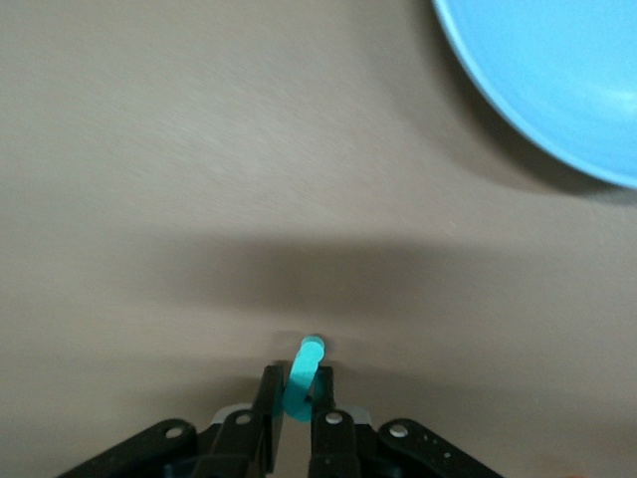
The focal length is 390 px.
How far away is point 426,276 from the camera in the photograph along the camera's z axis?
0.165 metres

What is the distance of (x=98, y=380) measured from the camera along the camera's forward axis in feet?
0.534

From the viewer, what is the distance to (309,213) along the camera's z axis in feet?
0.526

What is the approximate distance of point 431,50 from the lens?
0.156m

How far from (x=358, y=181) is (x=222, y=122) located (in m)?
0.060

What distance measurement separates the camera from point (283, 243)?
161 millimetres

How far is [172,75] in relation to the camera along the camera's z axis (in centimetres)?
15.2

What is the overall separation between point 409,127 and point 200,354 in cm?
12.9

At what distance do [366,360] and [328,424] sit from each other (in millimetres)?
56

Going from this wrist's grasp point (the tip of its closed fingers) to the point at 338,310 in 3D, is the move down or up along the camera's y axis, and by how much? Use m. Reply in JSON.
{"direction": "up", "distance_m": 0.034}

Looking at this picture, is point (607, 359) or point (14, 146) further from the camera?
point (607, 359)

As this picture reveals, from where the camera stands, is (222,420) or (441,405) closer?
(222,420)

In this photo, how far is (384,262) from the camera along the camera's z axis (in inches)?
6.45

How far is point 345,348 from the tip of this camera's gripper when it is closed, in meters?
0.027

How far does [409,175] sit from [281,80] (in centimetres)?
6.5

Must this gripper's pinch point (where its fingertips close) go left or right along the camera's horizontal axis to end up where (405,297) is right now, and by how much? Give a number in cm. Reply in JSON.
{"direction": "right", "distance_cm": 4.6}

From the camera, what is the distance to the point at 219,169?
0.514 ft

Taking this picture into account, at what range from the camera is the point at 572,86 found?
0.505 ft

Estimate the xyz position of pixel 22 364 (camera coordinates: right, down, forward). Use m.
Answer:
(-0.126, 0.051, 0.161)

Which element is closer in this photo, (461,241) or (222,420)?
(222,420)

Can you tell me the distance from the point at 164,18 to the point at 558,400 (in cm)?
23.4

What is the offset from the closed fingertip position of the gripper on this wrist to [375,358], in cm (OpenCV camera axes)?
(3.4, -1.2, 0.4)

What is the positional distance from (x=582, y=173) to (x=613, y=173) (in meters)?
0.027

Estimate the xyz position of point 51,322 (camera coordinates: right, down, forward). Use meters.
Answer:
(-0.113, 0.033, 0.160)

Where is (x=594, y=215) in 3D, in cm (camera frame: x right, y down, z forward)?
(11.8, -1.2, 16.6)
